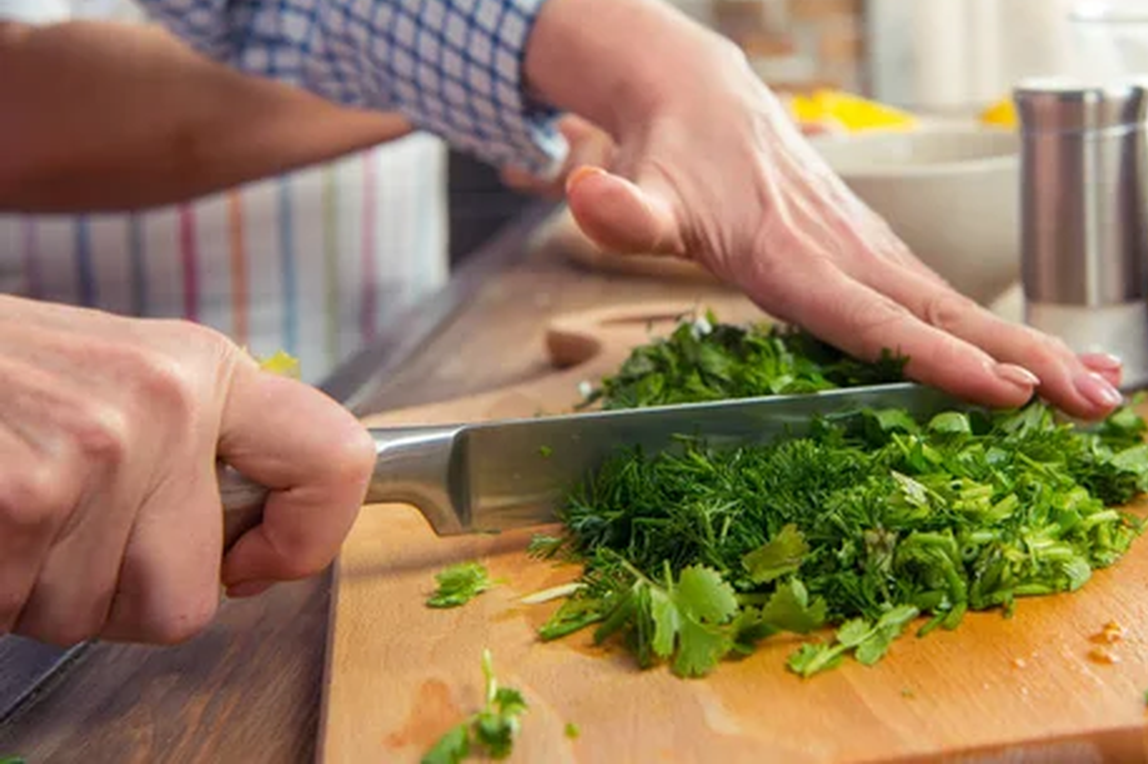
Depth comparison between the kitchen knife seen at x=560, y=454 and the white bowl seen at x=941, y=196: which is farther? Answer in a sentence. Comparing how far the kitchen knife seen at x=560, y=454 and the white bowl seen at x=941, y=196 are from the camera, the farther is the white bowl.
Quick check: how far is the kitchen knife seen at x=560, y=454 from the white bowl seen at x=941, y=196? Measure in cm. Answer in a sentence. Going straight from the kitchen knife seen at x=560, y=454 to the white bowl seen at x=941, y=196 covers 32.4 cm.
